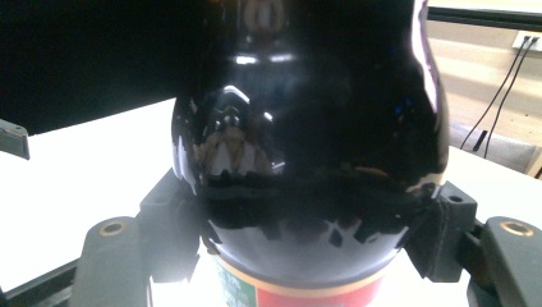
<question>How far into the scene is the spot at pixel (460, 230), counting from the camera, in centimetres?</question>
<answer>~7.1 cm.</answer>
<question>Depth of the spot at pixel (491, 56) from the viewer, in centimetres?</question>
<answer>~111.6 cm.</answer>
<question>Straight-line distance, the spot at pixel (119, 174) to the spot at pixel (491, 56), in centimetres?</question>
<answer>~140.2 cm.</answer>
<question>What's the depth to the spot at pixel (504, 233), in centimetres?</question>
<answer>~6.1 cm.</answer>
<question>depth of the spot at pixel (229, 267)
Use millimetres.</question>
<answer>~74 mm.</answer>
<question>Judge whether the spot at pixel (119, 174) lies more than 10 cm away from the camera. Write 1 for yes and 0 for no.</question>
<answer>1</answer>
